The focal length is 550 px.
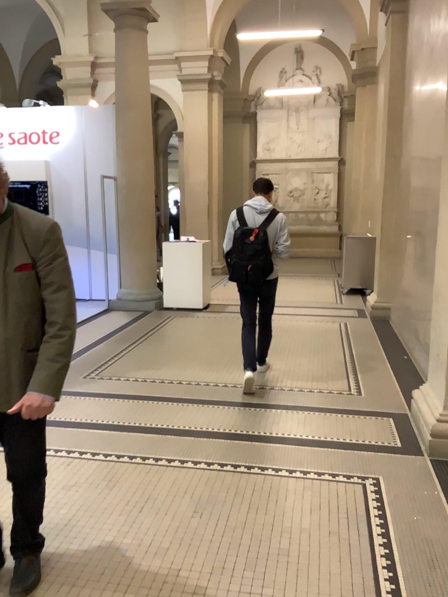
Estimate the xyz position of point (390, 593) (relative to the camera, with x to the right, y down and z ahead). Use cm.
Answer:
(66, 117, 215)

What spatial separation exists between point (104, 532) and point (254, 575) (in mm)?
753

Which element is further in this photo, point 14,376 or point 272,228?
point 272,228

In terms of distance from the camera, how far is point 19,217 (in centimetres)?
200

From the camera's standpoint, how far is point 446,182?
11.3 feet

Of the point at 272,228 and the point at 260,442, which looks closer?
the point at 260,442

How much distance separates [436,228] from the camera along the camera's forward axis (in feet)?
11.9

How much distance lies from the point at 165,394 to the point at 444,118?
286 centimetres

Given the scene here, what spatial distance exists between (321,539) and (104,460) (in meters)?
1.41

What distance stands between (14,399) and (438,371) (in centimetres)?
266

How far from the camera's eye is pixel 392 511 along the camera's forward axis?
8.92 ft

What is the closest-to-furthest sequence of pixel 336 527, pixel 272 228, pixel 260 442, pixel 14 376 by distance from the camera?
pixel 14 376, pixel 336 527, pixel 260 442, pixel 272 228

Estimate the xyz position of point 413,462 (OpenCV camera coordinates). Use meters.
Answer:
(1.13, 0.98, 3.24)

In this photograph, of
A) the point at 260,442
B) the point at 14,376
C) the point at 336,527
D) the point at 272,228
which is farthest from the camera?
the point at 272,228

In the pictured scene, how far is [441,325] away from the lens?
3488 millimetres

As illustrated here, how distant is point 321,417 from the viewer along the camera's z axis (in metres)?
3.95

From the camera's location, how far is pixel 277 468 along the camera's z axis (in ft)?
10.5

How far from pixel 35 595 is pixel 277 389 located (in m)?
2.70

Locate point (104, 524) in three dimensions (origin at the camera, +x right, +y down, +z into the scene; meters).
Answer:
(-0.57, 1.08, 2.61)

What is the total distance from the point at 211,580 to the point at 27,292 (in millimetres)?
1369

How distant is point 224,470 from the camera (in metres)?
3.16

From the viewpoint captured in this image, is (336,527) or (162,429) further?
(162,429)

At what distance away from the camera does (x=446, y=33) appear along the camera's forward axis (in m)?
3.44
